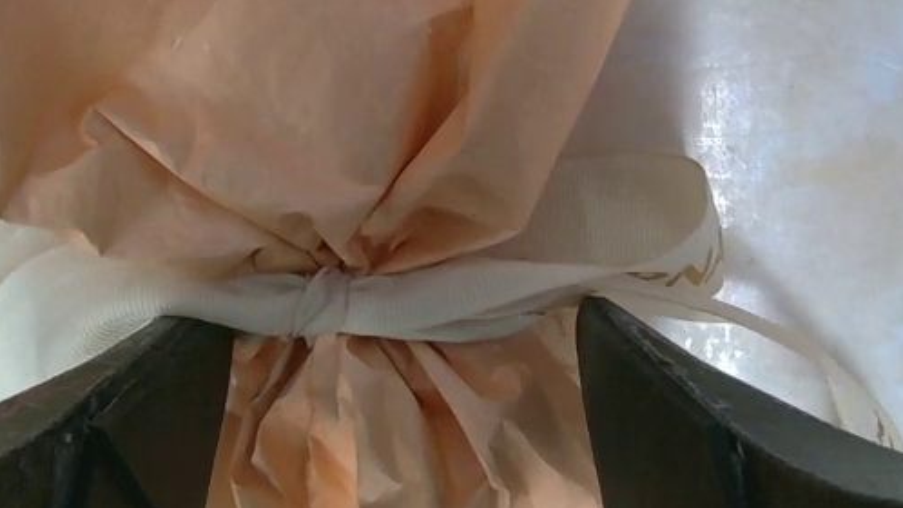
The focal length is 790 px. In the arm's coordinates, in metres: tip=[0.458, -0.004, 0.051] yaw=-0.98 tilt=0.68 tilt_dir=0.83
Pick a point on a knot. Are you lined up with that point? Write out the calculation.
Knot: at (329, 285)
Where the gripper would land if lowered vertically: (396, 313)
Error right in the image ~ -0.009 m
Error up in the image ~ 0.010 m
Image right, in the arm's axes = (cos(yaw), sin(yaw)) = (cos(-0.98), sin(-0.98)) = (0.557, -0.830)
Image up, in the arm's axes = (-sin(yaw), cos(yaw)) = (0.830, 0.557)
Move = error right * image right + error up * image up = -0.009 * (0.557, -0.830) + 0.010 * (0.830, 0.557) = (0.003, 0.013) m
Target = tip + move = (0.458, -0.004) + (0.003, 0.013) = (0.461, 0.009) m
Distance to move = sqrt(0.003**2 + 0.013**2) = 0.013 m
Lined up (within 0.02 m)? 0.013 < 0.02, so yes
